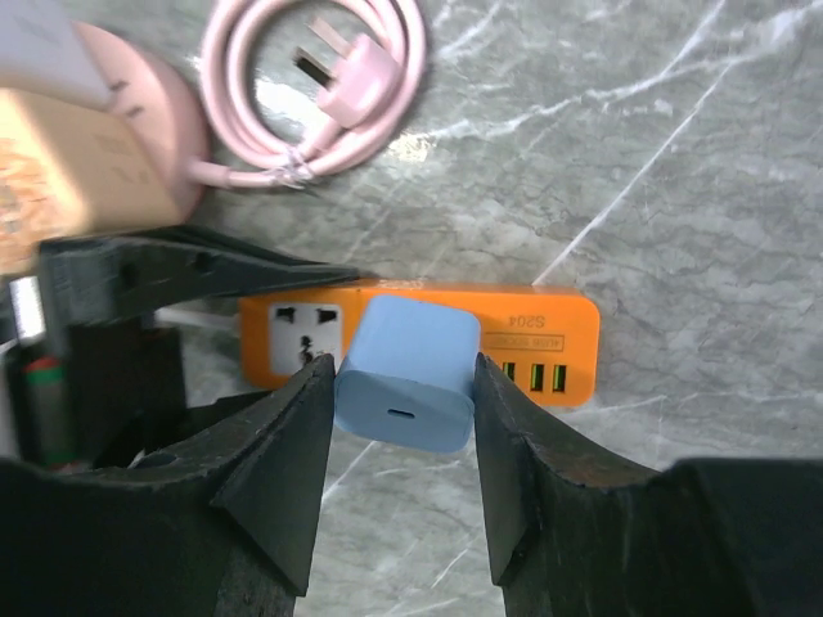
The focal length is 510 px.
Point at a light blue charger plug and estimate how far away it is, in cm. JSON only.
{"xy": [404, 384], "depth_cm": 14.4}
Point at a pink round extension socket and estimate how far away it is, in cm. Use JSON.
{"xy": [156, 102], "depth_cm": 22.0}
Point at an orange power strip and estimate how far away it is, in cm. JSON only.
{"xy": [542, 330], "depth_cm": 21.5}
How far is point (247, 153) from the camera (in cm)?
23.4
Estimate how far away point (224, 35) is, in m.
0.230
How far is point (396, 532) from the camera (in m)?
0.272
